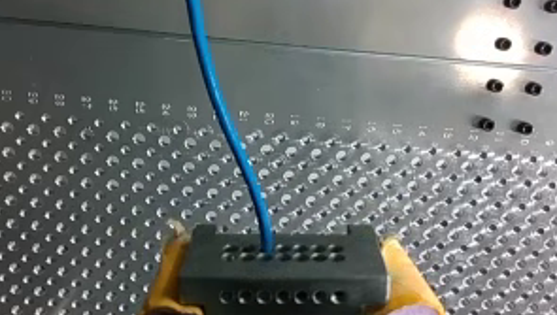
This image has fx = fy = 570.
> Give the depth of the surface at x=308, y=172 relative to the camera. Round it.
45 cm
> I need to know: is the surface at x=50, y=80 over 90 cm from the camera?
No
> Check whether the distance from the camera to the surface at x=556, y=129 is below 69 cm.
Yes
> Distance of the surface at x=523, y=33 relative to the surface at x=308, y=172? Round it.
19 cm
